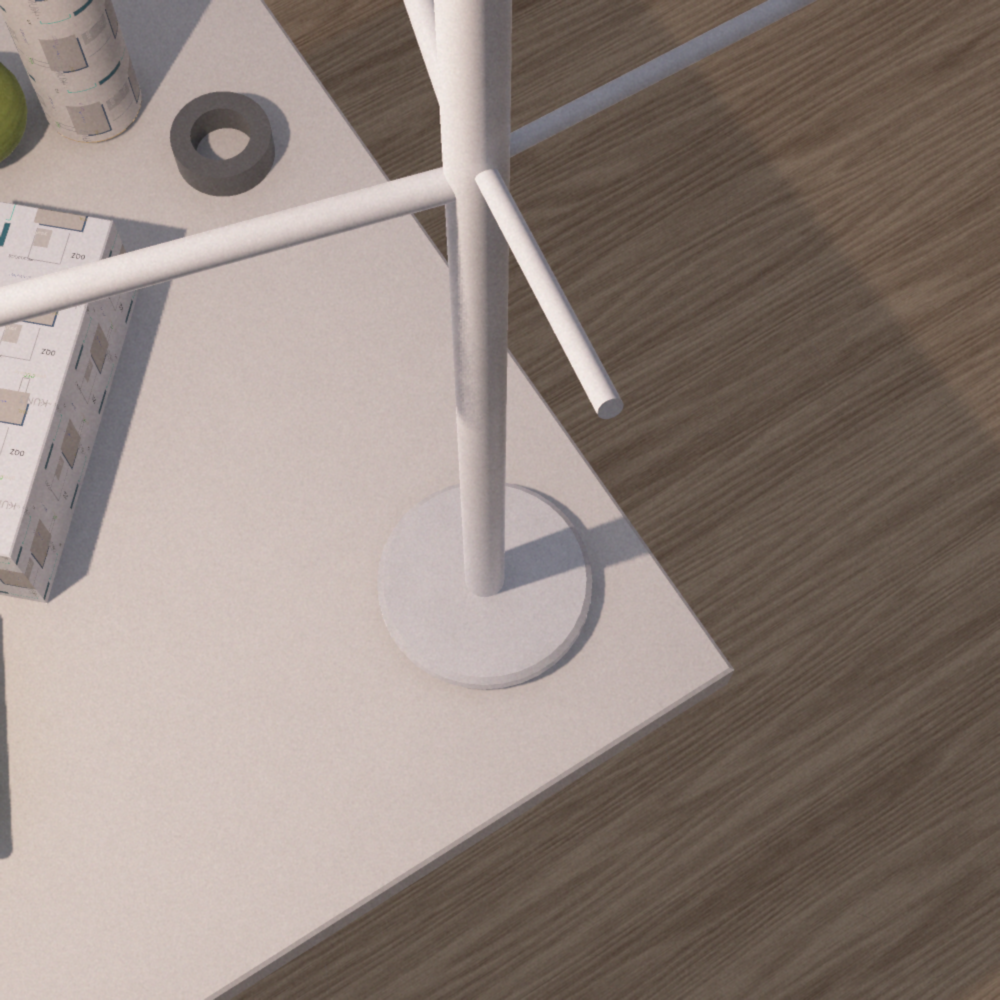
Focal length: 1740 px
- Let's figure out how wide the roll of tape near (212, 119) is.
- approximately 5.3 cm
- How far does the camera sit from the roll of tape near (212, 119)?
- approximately 93.4 cm
